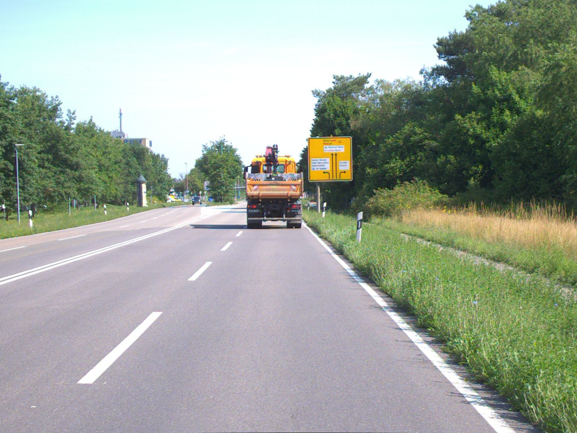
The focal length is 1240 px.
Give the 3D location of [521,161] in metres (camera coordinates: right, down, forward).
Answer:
(12.35, -2.88, 65.52)

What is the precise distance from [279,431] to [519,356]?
228 centimetres

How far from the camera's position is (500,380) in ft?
32.1

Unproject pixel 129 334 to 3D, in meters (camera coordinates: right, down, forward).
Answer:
(-1.69, 1.25, 13.19)

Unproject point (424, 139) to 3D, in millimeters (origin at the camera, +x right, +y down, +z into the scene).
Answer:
(8757, -4904, 79317)

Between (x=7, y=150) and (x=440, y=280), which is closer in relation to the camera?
(x=440, y=280)

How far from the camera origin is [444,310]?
13.4m

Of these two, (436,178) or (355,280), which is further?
(436,178)

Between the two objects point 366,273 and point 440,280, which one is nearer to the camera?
point 440,280

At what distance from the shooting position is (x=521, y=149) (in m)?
66.7

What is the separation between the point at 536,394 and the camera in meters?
8.42

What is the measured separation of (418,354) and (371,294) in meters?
6.83

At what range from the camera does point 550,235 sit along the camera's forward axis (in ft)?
98.8

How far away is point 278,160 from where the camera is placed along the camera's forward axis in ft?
195

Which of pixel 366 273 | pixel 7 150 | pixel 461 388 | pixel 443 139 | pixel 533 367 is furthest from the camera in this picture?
pixel 443 139

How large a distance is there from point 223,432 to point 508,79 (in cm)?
6794

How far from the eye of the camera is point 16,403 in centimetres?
889

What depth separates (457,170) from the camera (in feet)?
242

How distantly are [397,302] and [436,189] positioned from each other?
56.6m

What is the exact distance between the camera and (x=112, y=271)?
23.6 metres

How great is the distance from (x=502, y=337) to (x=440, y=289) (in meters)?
4.46

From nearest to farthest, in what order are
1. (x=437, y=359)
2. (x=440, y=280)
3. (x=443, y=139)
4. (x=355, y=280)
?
(x=437, y=359) → (x=440, y=280) → (x=355, y=280) → (x=443, y=139)

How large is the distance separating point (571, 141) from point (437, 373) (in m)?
52.7
